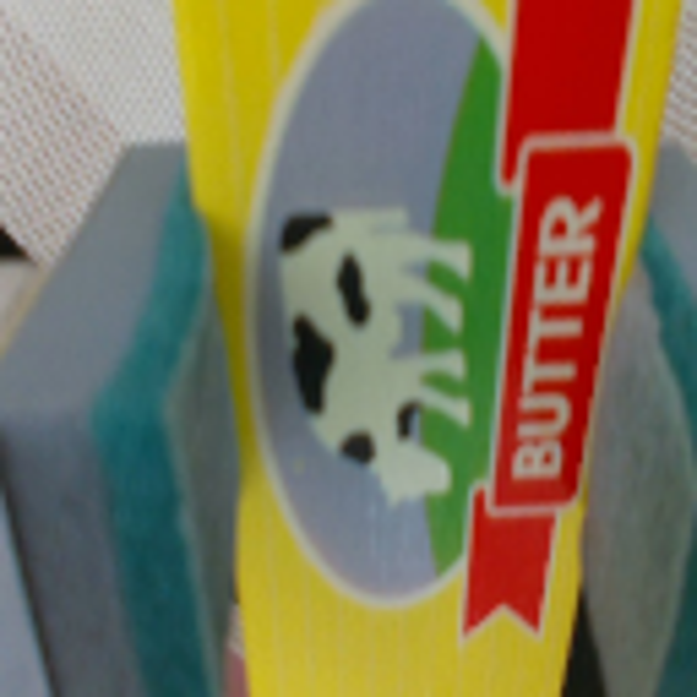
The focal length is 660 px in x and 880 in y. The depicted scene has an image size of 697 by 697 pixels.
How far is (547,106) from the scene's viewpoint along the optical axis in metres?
0.052

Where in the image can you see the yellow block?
(411,329)
